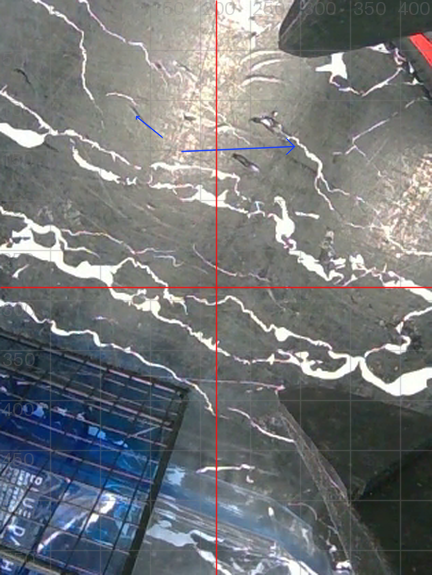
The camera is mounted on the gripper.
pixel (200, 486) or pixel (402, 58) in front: pixel (402, 58)
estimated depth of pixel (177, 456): 34.2 cm
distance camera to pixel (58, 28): 27.5 cm
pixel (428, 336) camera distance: 30.4 cm
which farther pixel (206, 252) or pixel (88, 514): pixel (206, 252)
